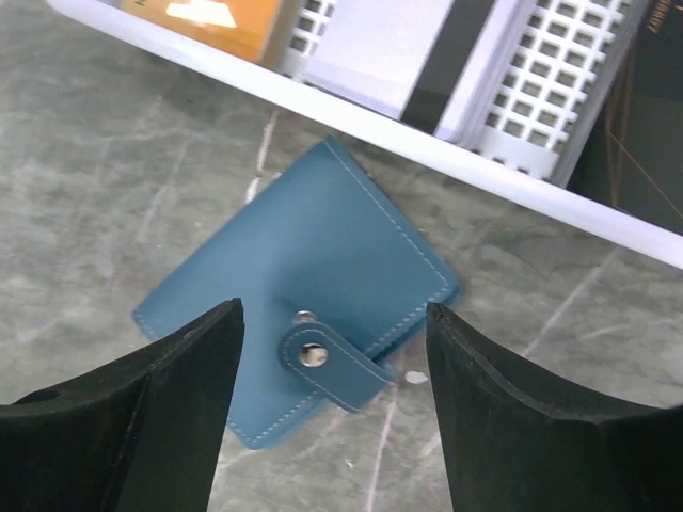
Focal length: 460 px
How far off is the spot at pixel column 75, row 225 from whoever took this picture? Around 200 mm.
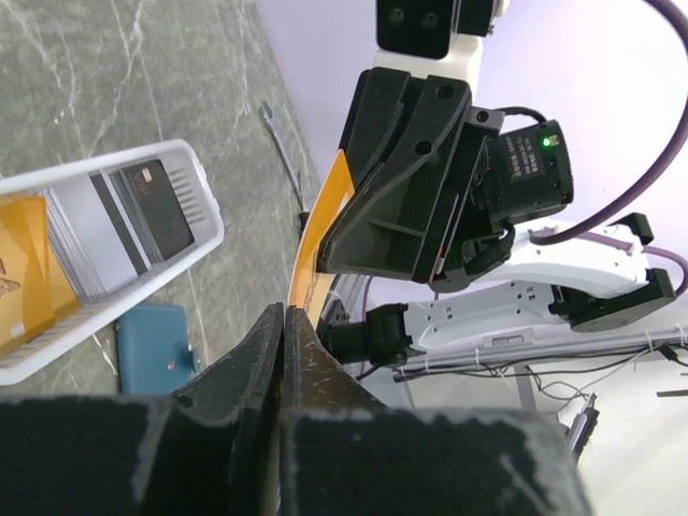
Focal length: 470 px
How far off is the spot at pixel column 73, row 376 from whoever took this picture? Around 315 mm.
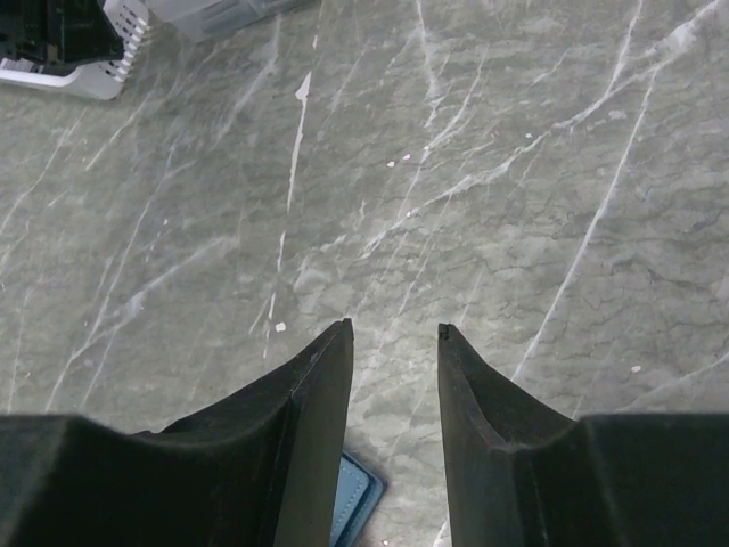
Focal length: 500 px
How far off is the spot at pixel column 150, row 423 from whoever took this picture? Around 337 mm.
